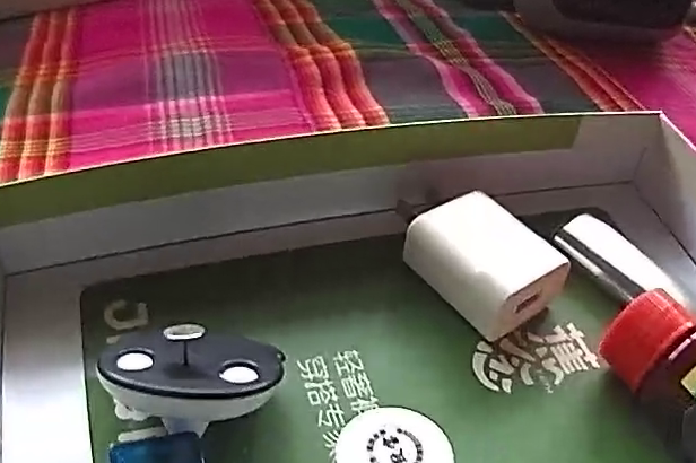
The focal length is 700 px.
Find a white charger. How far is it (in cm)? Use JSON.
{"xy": [472, 251], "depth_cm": 20.0}
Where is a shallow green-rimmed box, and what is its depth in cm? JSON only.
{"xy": [26, 419], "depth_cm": 16.8}
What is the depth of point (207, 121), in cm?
26.8
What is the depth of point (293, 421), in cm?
17.9
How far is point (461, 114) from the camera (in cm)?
29.1
